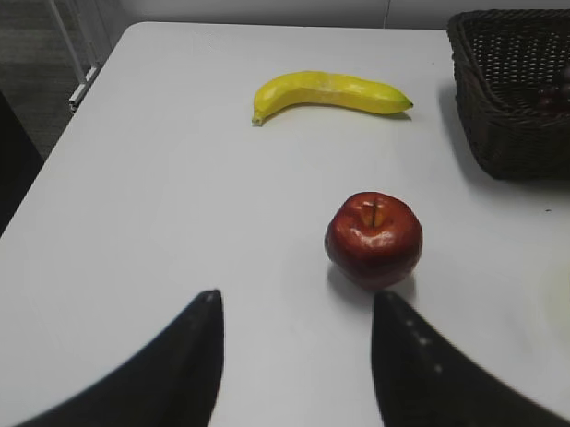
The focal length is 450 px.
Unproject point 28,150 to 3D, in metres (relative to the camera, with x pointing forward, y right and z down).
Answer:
(1.140, -0.640, -0.157)

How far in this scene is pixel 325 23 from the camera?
654 mm

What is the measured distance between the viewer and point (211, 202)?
435 mm

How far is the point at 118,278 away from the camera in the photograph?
15.15 inches

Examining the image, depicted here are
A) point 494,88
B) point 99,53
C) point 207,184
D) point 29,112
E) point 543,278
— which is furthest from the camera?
point 29,112

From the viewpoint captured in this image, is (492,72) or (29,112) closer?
(492,72)

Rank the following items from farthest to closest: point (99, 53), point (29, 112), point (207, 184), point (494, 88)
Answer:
point (29, 112) → point (99, 53) → point (494, 88) → point (207, 184)

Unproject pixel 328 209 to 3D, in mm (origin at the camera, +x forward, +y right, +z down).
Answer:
(428, 41, -4)

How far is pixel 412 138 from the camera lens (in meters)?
0.49

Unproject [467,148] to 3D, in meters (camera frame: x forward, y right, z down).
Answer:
(0.473, 0.190, -0.068)

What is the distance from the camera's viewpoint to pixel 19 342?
35.6 cm

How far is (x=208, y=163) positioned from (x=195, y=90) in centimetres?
12.8

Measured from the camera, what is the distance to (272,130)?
0.50 metres

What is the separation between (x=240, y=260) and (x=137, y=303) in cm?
8.9

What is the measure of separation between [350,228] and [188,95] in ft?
1.01

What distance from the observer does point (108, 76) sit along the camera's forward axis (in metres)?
0.57

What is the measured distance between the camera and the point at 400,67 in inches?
22.46

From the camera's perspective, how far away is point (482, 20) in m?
0.48

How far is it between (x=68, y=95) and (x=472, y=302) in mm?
1820

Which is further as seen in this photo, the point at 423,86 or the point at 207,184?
the point at 423,86

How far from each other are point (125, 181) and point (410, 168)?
11.29 inches

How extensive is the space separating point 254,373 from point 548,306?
0.23 m

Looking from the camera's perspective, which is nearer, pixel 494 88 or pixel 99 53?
pixel 494 88
